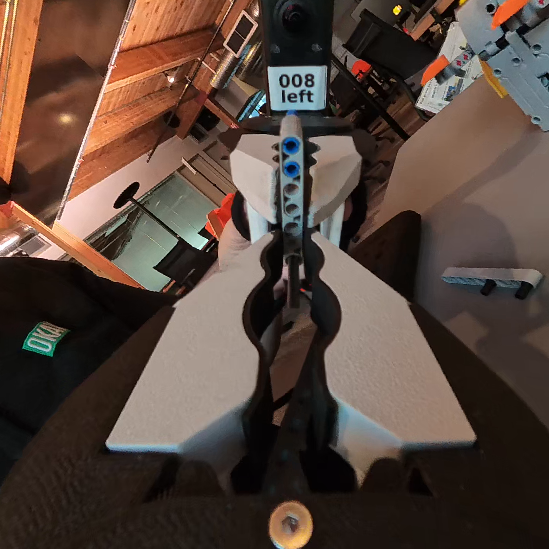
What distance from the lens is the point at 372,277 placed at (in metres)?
0.104

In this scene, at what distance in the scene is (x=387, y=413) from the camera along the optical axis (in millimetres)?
68

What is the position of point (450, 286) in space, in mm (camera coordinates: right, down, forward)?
(119, 8, 244)

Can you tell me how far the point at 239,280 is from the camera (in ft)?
0.347

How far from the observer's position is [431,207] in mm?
353

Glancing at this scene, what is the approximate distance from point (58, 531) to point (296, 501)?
0.112 ft

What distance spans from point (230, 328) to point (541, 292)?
6.61 inches

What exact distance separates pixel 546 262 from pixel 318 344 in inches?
6.67

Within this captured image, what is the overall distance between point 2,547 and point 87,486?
1.1 cm

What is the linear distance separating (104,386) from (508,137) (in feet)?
1.232

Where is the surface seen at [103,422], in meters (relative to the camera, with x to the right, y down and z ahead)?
(-0.031, 0.027, 0.071)

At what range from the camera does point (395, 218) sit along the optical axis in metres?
0.355

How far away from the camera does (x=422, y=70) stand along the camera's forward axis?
1843mm

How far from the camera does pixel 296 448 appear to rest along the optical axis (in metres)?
0.224

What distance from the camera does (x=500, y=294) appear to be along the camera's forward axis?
200 mm

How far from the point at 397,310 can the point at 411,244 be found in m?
0.236

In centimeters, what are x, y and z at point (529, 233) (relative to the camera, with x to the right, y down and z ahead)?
(15.4, -2.5, 21.4)

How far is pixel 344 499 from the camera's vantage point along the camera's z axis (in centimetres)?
5.3
